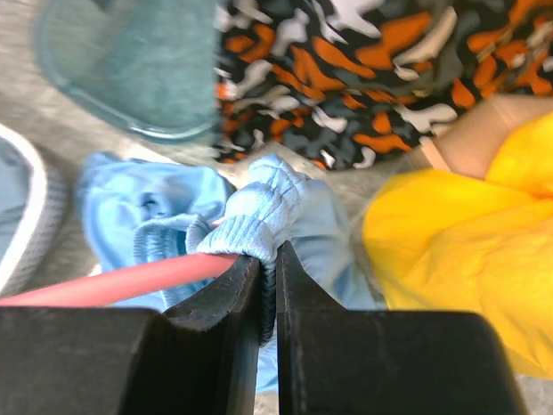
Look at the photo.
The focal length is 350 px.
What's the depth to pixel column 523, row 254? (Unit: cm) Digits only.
18.4
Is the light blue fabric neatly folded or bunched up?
Bunched up
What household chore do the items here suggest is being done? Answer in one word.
Laundry
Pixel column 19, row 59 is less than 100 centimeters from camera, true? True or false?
true
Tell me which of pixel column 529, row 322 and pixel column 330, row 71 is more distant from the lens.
pixel column 330, row 71
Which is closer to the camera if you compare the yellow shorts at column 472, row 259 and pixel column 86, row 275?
yellow shorts at column 472, row 259
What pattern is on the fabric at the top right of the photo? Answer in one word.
Camouflage
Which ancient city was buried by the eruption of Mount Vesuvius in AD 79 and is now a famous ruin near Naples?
Pompeii
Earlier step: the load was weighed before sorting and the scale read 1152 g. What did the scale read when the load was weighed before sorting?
1152 g
